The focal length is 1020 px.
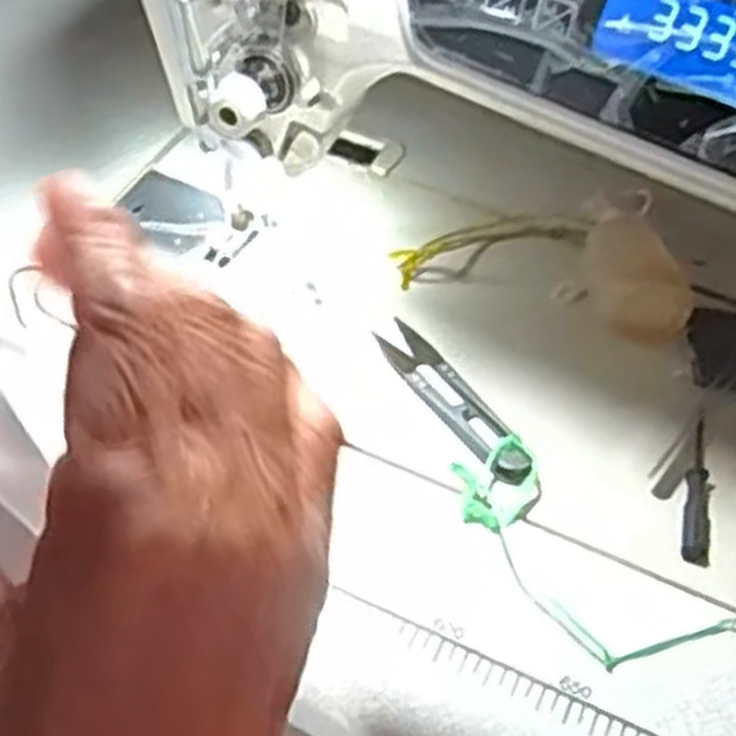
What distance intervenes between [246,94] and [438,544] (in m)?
0.18

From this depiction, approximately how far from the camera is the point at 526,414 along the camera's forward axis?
17.56 inches

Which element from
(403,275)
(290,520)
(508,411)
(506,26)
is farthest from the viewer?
(403,275)

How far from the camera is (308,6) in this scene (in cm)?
36.5

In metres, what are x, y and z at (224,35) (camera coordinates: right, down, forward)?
(-0.052, -0.114, 0.380)

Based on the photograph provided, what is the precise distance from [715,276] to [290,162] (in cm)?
21.9

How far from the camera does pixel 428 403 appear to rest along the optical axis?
1.450 feet

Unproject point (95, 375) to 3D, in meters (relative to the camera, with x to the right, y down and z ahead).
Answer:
(-0.047, 0.002, 0.173)

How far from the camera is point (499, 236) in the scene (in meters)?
0.52

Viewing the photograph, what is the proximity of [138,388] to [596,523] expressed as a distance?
27.8cm

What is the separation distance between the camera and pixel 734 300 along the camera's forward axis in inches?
20.21

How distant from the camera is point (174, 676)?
0.558ft

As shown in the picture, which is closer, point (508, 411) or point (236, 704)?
point (236, 704)

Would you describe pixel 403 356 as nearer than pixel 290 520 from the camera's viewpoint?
No

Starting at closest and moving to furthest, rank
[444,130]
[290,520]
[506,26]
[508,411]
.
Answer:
[290,520] → [506,26] → [508,411] → [444,130]

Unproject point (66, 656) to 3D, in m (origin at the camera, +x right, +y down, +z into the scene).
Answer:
(-0.052, 0.049, 0.164)

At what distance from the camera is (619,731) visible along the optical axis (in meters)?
0.35

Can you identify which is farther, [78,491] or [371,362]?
[371,362]

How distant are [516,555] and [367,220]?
7.91 inches

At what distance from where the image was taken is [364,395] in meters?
0.44

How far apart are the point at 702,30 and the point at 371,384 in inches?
7.37

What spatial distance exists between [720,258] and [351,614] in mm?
272

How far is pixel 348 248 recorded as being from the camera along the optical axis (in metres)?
0.51
